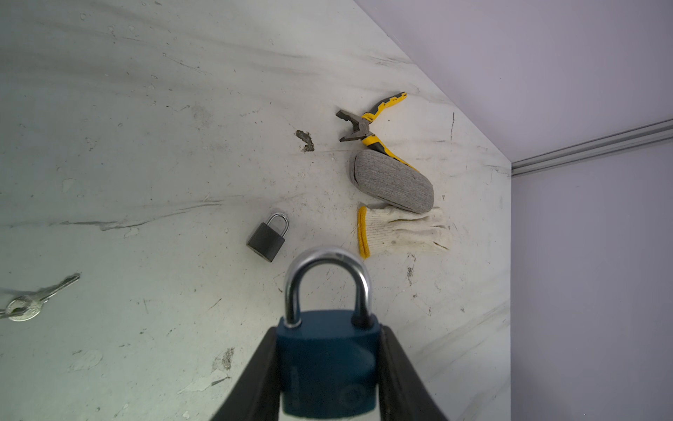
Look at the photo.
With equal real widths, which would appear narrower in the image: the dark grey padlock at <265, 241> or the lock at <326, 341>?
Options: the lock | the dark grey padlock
the dark grey padlock

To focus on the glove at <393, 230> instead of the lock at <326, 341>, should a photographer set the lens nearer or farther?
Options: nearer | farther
farther

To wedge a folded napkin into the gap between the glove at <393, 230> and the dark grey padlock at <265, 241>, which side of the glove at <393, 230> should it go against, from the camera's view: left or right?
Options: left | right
left

